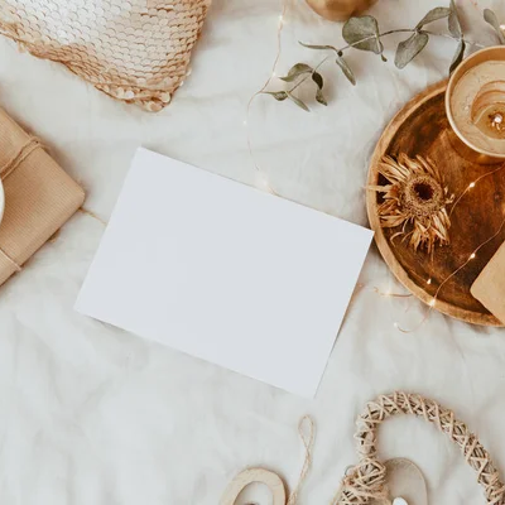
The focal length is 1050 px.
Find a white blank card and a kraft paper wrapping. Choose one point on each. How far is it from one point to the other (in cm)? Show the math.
White blank card: pixel (225, 273), depth ≈ 84.7 cm
Kraft paper wrapping: pixel (6, 248), depth ≈ 82.6 cm
Gap across the image ≈ 17.4 cm
Depth gap = 84.7 - 82.6 = 2.1 cm
Straight-line distance = √(gap across the image² + depth gap²) = √(17.4² + 2.1²) = 17.5 cm
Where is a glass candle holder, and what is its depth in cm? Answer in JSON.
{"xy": [503, 102], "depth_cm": 82.0}
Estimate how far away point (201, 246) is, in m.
0.850
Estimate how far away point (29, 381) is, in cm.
84.0
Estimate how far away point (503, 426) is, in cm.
84.0
